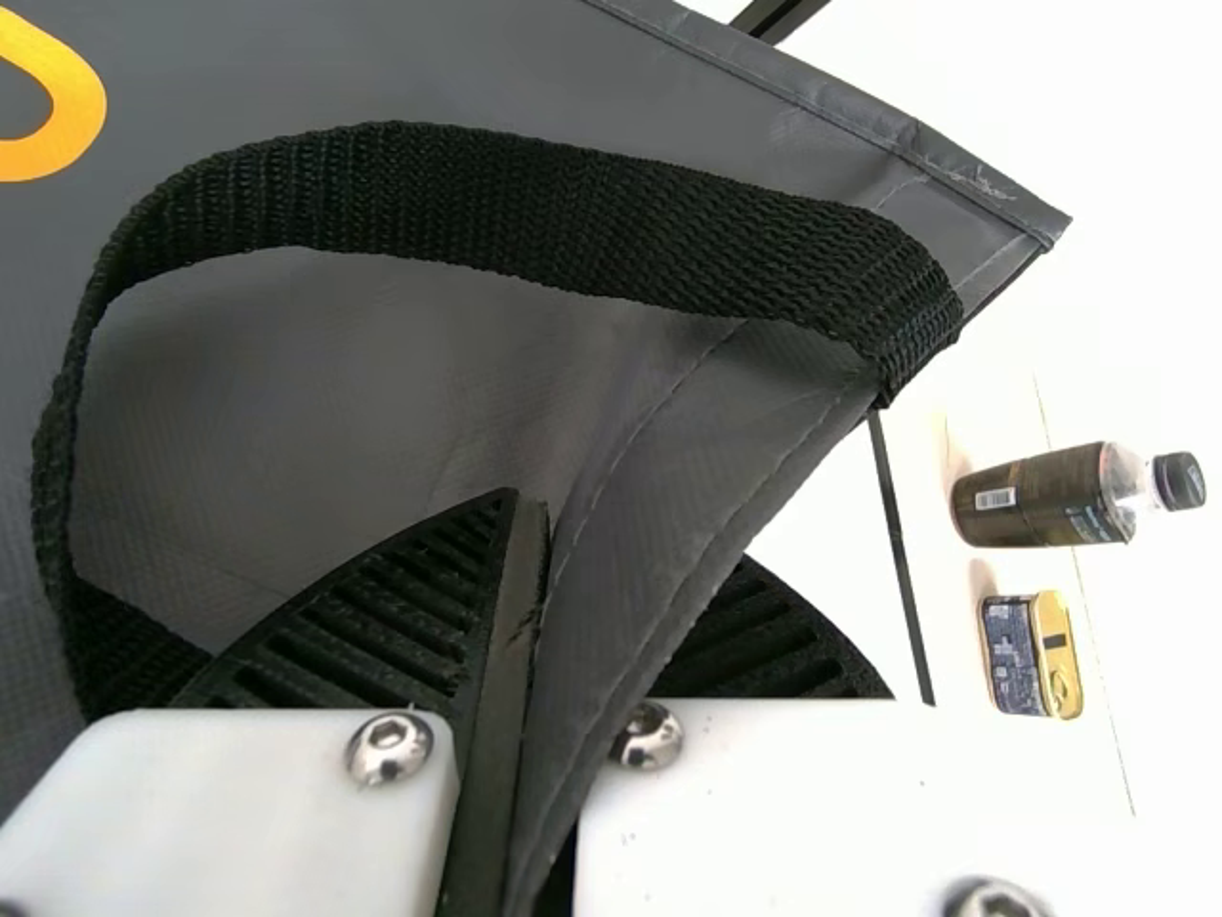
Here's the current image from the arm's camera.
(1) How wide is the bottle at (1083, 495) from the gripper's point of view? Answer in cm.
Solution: I'd put it at 7.1 centimetres.
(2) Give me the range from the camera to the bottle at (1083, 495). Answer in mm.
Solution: Its depth is about 539 millimetres.
